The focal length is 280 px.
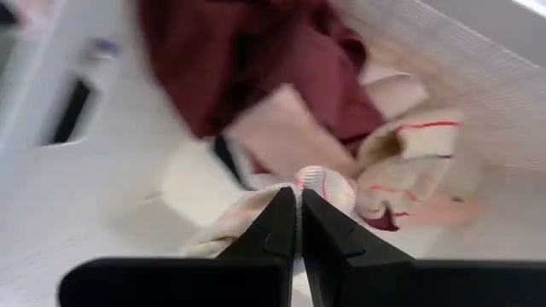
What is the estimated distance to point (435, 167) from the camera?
19.7 cm

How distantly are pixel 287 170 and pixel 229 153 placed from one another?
0.064 meters

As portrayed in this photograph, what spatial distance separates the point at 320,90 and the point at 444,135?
0.303ft

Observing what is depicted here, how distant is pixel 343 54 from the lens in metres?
0.186

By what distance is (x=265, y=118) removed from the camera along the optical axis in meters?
0.203

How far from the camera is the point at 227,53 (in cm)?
17.6

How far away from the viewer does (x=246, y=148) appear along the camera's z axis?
0.782 ft

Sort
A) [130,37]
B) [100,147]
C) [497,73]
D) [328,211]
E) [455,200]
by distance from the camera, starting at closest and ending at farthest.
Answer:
[328,211], [497,73], [130,37], [100,147], [455,200]

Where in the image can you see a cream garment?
(257,209)

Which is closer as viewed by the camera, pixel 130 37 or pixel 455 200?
pixel 130 37

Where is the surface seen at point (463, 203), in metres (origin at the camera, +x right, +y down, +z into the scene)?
(0.207, 0.055, 0.297)

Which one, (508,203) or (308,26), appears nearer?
(308,26)

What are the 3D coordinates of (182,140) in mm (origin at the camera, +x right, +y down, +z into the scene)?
(-114, -15, 350)

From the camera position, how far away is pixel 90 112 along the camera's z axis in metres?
0.198

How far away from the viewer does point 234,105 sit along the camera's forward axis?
0.220m

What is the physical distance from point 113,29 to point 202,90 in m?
0.068

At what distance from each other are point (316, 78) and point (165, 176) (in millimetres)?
266

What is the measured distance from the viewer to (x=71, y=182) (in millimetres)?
219
